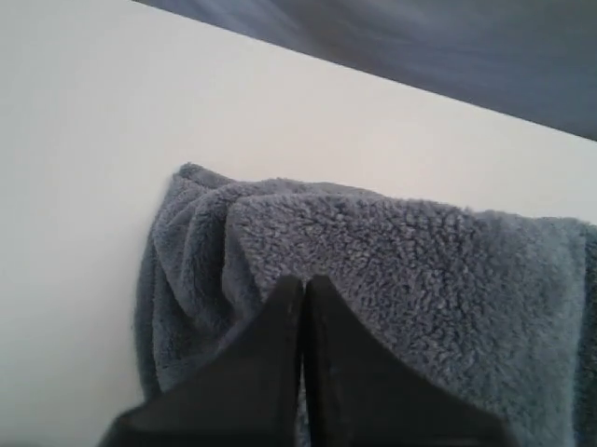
Question: How far forward of the tool tip is the towel at (400, 251), along the tool axis (inches)? Format: JSON
Answer: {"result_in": 1.2}

Question: Shift needed to aim at the towel at (400, 251), excluding any forward motion (inches)? Format: JSON Use signs: + is right and down.
Answer: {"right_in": 1.2, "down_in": -0.3}

